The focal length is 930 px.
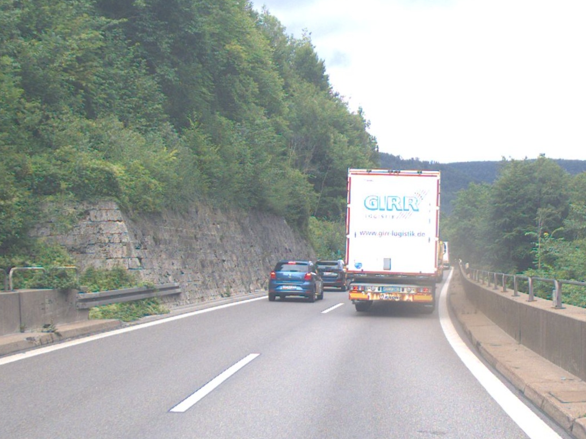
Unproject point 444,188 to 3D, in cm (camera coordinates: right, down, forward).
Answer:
(406, -80, 2476)

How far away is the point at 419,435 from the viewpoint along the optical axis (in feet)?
27.4

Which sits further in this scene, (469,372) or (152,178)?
(152,178)

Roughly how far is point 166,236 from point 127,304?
6786 mm

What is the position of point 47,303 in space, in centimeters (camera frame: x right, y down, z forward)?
(-473, 157, 1824)

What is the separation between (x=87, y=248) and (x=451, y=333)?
10.9 m

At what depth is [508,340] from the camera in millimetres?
16835

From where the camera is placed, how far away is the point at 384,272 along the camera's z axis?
81.5 feet

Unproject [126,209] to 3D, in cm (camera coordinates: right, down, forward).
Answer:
(-477, -26, 2709)

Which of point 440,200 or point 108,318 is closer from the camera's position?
point 108,318

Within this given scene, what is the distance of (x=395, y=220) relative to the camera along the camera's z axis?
2485cm

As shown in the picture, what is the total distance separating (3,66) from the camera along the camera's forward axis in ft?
92.6

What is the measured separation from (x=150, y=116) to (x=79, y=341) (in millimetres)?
19248

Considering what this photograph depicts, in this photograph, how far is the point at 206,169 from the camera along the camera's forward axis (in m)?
38.4

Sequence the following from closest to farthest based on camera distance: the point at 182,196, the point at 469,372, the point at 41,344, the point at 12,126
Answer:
the point at 469,372 → the point at 41,344 → the point at 12,126 → the point at 182,196

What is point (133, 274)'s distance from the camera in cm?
2641

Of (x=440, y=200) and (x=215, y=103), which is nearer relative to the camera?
(x=440, y=200)

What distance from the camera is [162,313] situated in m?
25.6

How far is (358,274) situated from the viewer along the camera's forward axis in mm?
24820

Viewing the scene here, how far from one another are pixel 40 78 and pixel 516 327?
56.3ft

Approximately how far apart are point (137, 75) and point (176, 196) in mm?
4993

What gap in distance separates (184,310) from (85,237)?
3.65 metres

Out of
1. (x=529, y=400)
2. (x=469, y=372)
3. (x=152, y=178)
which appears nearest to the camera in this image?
(x=529, y=400)
